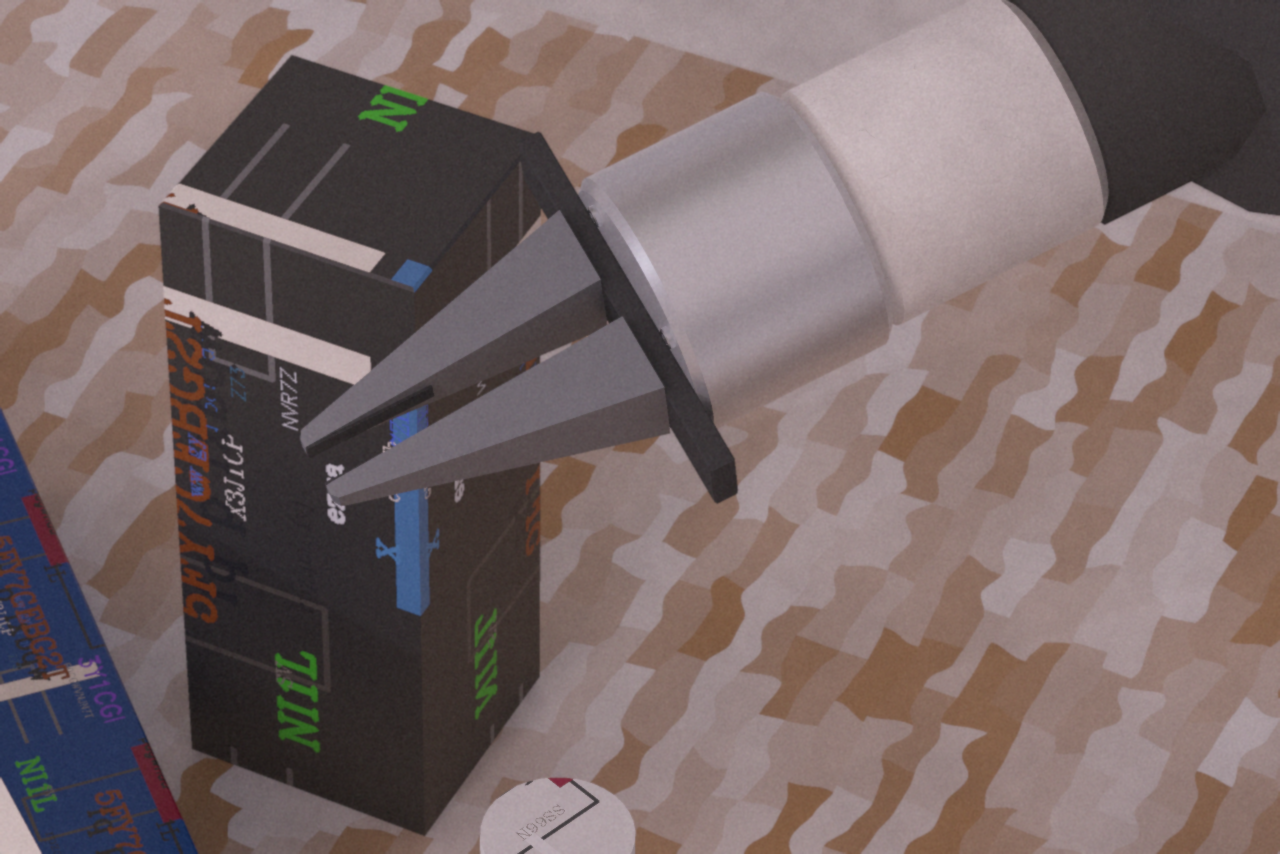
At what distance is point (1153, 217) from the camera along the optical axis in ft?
4.969

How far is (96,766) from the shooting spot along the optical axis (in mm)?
1294

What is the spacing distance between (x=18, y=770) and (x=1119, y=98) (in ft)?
1.091

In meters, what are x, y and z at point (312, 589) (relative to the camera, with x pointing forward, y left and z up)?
(1.289, 0.080, -0.040)

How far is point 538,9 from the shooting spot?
5.192 ft

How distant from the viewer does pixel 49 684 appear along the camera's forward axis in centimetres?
131.5

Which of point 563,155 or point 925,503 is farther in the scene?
point 563,155

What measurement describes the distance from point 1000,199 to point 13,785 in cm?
30.3

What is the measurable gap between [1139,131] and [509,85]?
16.89 inches

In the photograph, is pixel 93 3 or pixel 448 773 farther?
pixel 93 3

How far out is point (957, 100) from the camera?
1.148m

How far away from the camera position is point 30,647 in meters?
1.324

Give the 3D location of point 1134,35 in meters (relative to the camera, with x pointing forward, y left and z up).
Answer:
(1.152, -0.108, 0.086)

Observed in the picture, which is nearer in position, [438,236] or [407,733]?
[438,236]

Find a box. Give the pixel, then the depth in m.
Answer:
(261, 341), 1.241 m

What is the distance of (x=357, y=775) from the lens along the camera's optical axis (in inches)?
52.23

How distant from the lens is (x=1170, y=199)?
59.87 inches

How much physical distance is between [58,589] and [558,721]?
133 mm
